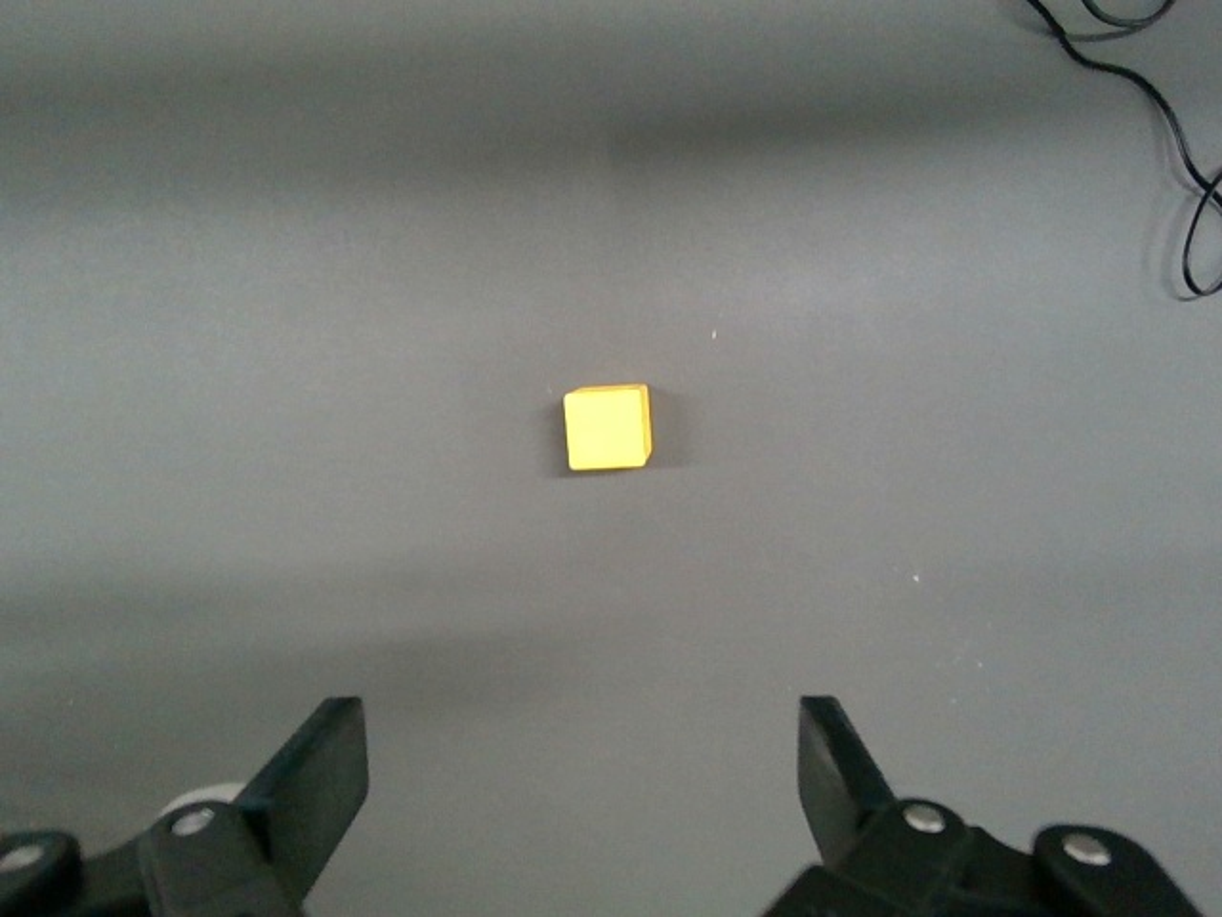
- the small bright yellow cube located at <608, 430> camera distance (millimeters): 480
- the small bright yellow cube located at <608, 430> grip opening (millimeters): 54
